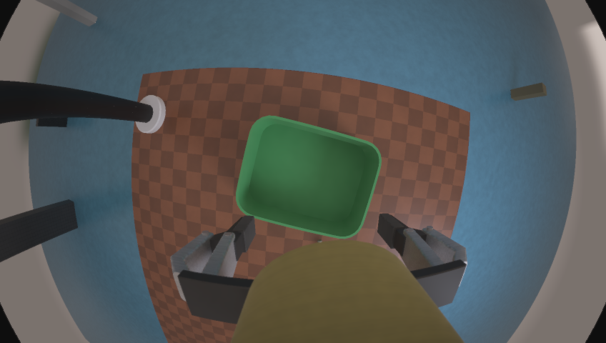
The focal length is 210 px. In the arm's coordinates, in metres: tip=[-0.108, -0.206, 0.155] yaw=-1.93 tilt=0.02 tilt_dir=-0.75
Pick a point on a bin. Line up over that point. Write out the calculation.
Bin: pixel (307, 177)
Where the gripper would land: (307, 178)
Error right in the image ≈ -0.001 m
Error up in the image ≈ 0.002 m
Image right, in the arm's axes = (cos(yaw), sin(yaw)) = (cos(-1.93), sin(-1.93)) = (-0.352, -0.936)
Image up, in the arm's axes = (-sin(yaw), cos(yaw)) = (0.936, -0.352)
Move = error right × image right + error up × image up = -0.001 × (-0.352, -0.936) + 0.002 × (0.936, -0.352) = (0.002, 0.000) m
Target = tip + move = (-0.108, -0.206) + (0.002, 0.000) = (-0.106, -0.206) m
Length of the move = √(0.002² + 0.000²) = 0.002 m
Already lined up (within 0.02 m)? 0.002 < 0.02, so yes
